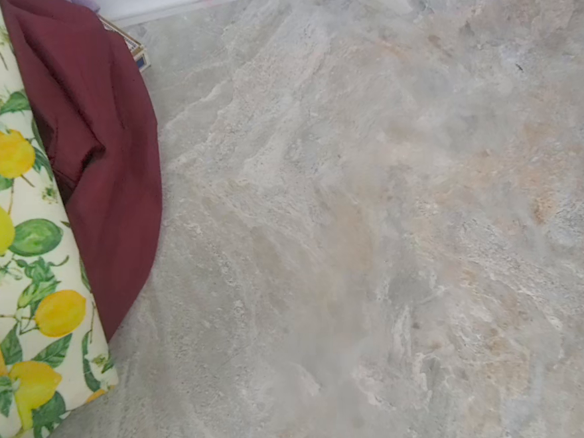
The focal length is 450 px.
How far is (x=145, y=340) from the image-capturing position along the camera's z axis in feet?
0.928

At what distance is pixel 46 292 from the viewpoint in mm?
232

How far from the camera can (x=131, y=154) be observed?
0.998 feet

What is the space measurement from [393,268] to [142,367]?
17.5 cm

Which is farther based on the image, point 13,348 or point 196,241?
point 196,241

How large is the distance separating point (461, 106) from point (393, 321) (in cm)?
19.3

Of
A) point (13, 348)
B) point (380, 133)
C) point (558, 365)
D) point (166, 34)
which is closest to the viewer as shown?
point (13, 348)

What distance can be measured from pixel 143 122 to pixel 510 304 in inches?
11.03

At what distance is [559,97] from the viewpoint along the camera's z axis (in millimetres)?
388

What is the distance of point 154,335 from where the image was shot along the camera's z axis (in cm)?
28.5

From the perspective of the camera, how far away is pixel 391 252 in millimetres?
316

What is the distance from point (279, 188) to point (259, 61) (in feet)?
0.395

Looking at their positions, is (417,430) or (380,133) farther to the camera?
(380,133)

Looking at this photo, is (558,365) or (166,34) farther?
(166,34)

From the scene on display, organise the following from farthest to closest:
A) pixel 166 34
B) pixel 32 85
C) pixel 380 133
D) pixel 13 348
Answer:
pixel 166 34, pixel 380 133, pixel 32 85, pixel 13 348

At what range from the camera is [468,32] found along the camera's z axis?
0.420m

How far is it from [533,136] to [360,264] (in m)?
0.190

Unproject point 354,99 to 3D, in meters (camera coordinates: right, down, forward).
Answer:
(0.054, -0.092, 0.379)

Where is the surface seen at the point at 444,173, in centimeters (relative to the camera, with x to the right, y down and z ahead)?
(12.2, -3.2, 34.8)

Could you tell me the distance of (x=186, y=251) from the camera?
0.312m

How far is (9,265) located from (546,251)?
0.340 m

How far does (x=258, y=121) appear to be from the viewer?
365mm

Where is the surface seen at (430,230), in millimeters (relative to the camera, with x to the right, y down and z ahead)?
(103, 9, 324)
